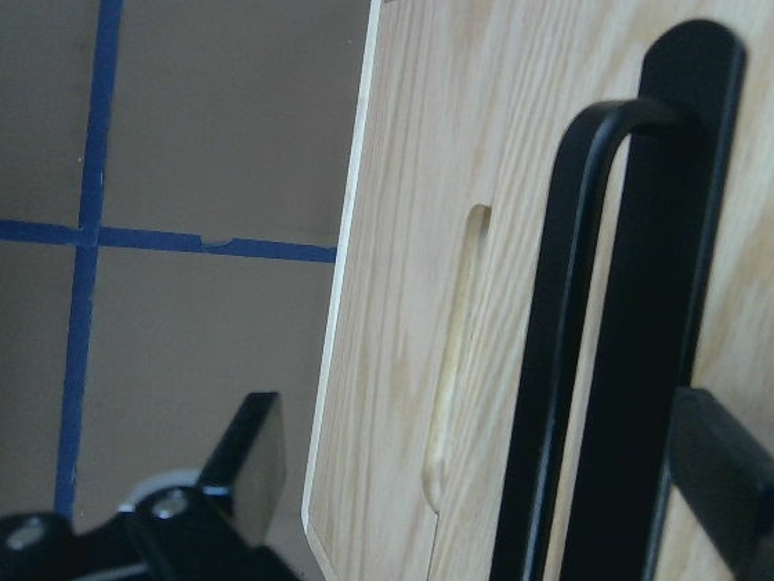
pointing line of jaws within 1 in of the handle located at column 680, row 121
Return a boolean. false
